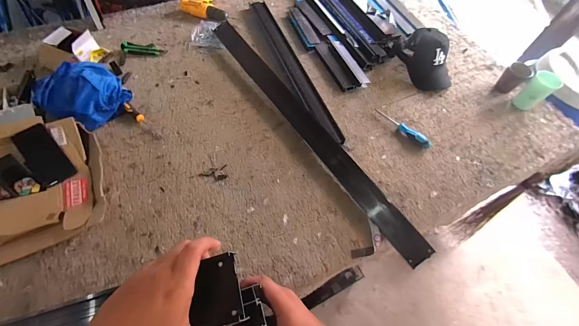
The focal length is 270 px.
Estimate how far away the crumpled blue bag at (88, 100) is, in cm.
82.5
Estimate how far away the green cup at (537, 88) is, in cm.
89.7
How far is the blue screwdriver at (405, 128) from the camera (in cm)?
87.7
